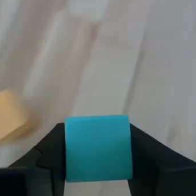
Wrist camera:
Seen from the camera, the spot at (185,74) lies at a depth of 18 centimetres.
The distance from the camera to the light blue block at (97,147) is 8 centimetres.
Looking through the camera, the spot at (80,52) is about 17 centimetres away.
Going straight from the spot at (118,123) to the spot at (10,10) covers 16 centimetres.
The z-distance from the camera to the spot at (36,122) is 15 centimetres.
